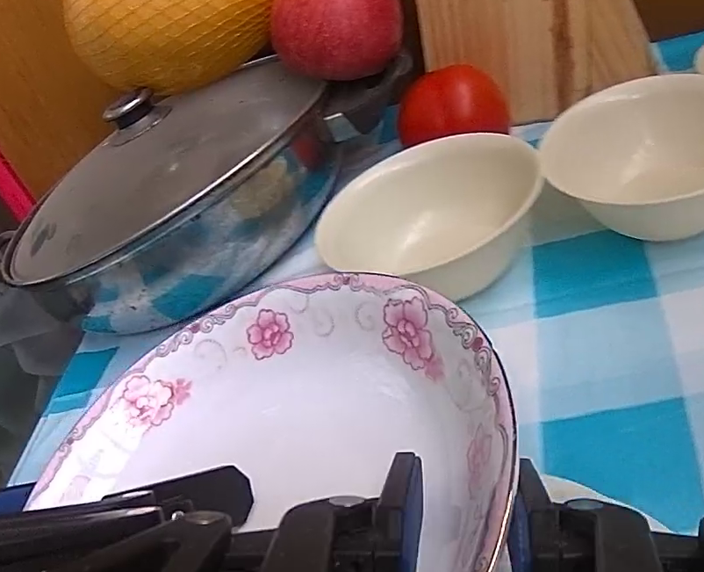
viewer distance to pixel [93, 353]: 0.435m
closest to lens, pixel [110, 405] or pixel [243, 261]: Pixel [110, 405]
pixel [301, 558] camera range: 0.079m
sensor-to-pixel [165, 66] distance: 0.395m
